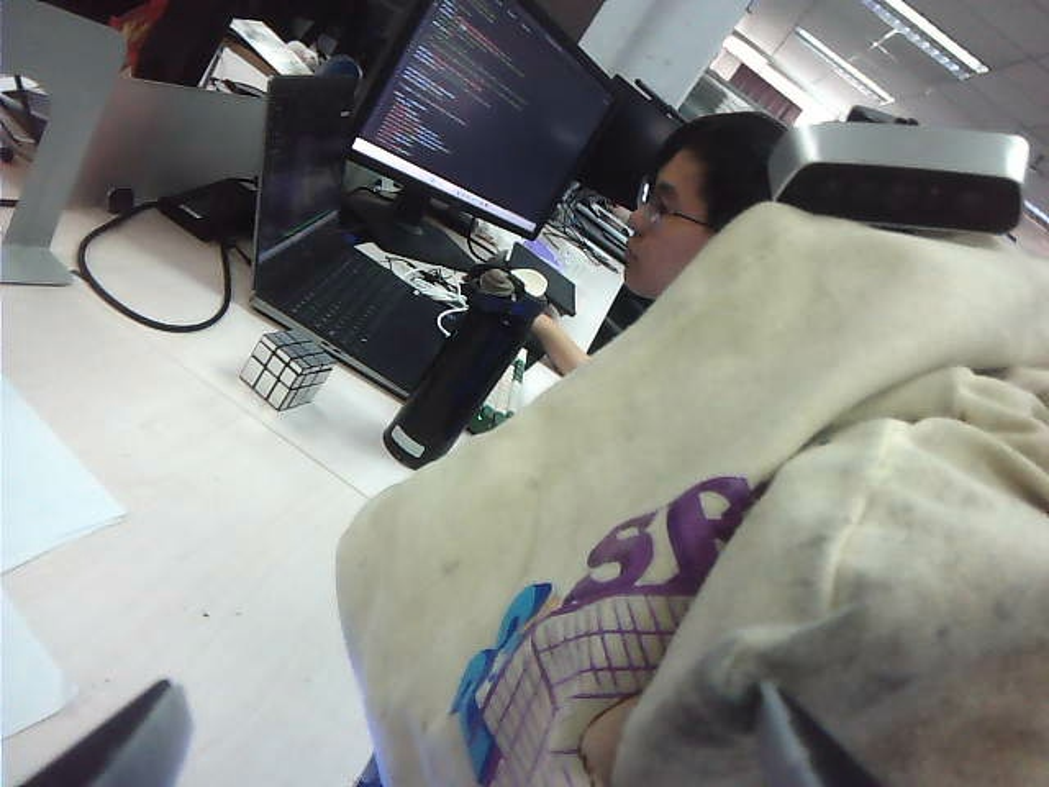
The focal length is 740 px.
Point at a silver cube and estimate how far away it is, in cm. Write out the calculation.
Position in the image: (287, 369)
Opposite edges: (256, 346), (317, 391)
Span in pixels = √((317 - 256)² + (391 - 346)²) = 76 px
Actual span ≈ 7.7 cm
Depth = focal length × actual span / span in pixels = 740 × 7.7 / 76 = 75.0 cm
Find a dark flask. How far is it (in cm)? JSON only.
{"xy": [463, 369], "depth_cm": 79.8}
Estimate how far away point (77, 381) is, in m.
0.633
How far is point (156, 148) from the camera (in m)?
0.913
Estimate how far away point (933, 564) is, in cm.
11.7
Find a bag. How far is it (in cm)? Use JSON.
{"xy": [738, 494], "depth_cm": 13.9}
